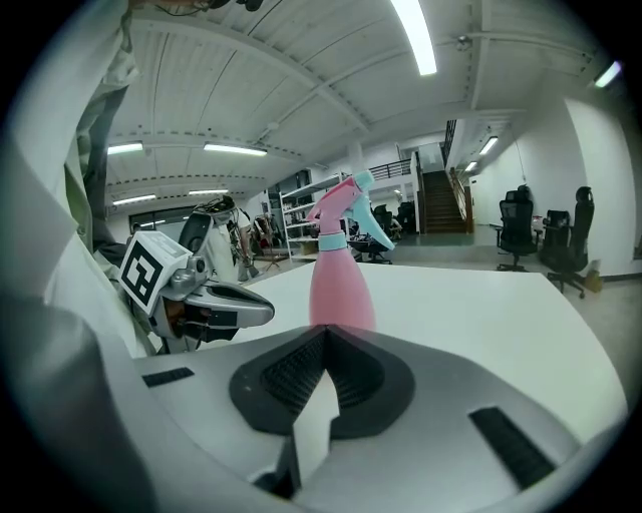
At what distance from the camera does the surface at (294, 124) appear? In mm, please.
About 2267 millimeters.
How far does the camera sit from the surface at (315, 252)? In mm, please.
Somewhere near 4002 millimeters.
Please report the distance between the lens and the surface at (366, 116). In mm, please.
It's 2199 millimeters away.
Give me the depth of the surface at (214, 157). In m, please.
Its depth is about 2.566 meters.
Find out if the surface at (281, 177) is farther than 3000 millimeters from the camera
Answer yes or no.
yes
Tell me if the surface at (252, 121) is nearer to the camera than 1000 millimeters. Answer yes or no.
no
